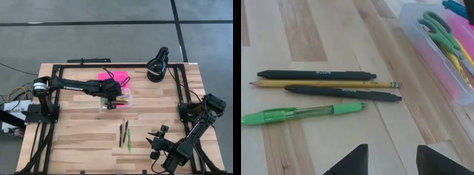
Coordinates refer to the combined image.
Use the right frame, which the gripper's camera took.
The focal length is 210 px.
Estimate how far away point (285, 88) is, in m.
0.232
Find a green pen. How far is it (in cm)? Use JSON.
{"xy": [296, 114], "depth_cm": 21.7}
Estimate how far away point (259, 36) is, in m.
0.265
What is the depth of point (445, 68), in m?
0.324
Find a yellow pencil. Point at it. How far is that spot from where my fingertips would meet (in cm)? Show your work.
Where the fingertips would meet: at (394, 152), depth ≈ 10.9 cm
Yellow pencil: at (325, 83), depth ≈ 25.4 cm
Forward = object depth - fingertip depth = 25.4 - 10.9 = 14.5 cm
Right of the fingertips ≈ -6.9 cm
Down from the fingertips ≈ -6.0 cm
Total distance = √(forward² + right² + down²) = √(14.5² + (-6.9)² + (-6.0)²) = 17.1 cm
